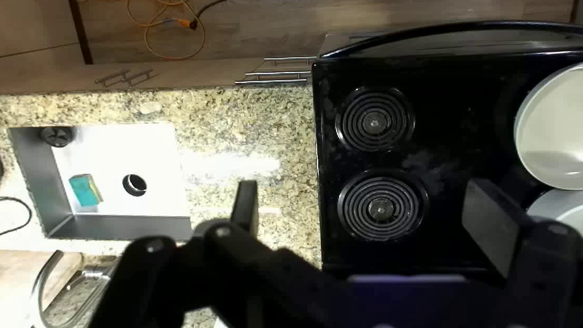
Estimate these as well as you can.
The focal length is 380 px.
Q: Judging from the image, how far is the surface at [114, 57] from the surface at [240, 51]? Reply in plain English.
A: They're about 0.66 meters apart.
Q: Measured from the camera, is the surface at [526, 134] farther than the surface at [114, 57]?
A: nope
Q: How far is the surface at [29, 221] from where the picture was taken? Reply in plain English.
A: Its depth is about 1.28 meters.
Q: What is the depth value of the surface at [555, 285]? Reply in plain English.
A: Depth: 0.09 meters.
